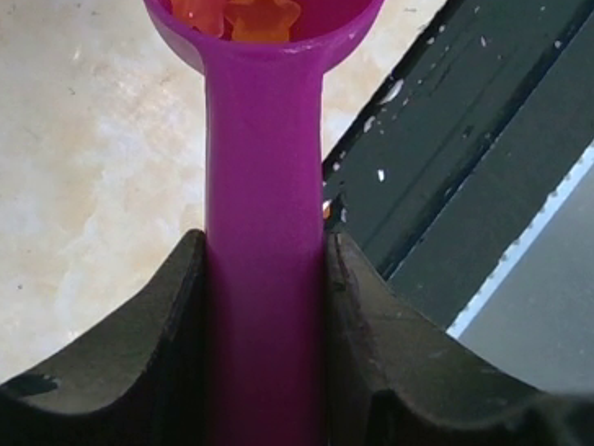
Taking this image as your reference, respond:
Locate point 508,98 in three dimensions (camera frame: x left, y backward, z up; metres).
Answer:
(-0.103, -0.345, 0.061)

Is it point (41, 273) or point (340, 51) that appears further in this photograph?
point (41, 273)

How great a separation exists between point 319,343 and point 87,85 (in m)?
0.178

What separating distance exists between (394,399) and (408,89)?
26.6cm

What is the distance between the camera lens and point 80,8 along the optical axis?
0.252 meters

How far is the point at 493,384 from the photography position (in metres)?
0.079

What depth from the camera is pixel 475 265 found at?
1.230 ft

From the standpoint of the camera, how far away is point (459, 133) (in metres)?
0.341

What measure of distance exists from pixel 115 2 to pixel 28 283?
0.388 ft

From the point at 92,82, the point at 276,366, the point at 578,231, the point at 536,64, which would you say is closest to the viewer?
the point at 276,366

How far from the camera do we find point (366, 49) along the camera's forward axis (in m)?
0.306

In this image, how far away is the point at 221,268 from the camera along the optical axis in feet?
0.412

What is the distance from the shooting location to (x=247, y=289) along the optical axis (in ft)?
0.409

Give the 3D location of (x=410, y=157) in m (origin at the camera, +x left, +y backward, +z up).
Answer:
(-0.053, -0.336, 0.031)

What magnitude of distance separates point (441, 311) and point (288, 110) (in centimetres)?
26.7

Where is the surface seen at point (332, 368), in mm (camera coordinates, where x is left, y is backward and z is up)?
(-6, -122, -24)

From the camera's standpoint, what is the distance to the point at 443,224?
354mm

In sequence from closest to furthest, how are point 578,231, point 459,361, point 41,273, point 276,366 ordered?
point 459,361, point 276,366, point 41,273, point 578,231

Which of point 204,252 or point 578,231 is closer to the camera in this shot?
point 204,252

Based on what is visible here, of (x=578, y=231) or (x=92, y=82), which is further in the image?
(x=578, y=231)

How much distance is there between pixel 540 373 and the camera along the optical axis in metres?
0.428

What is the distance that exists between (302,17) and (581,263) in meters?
0.315

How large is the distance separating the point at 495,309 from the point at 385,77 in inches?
5.99
